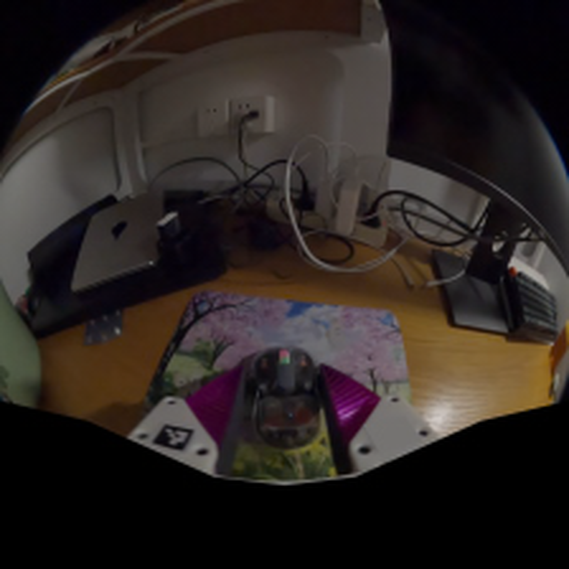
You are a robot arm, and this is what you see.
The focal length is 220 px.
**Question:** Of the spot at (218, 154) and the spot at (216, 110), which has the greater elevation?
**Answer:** The spot at (216, 110).

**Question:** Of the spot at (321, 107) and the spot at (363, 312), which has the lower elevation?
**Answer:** The spot at (363, 312).

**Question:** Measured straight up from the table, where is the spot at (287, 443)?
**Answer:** Roughly 2.9 centimetres.

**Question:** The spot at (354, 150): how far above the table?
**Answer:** Roughly 15.2 centimetres.

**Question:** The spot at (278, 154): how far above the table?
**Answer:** Roughly 11.8 centimetres.

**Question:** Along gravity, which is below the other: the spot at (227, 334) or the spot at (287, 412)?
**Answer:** The spot at (227, 334).

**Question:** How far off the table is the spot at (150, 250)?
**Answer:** Roughly 4.9 centimetres.

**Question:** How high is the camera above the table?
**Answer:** Roughly 20.8 centimetres.

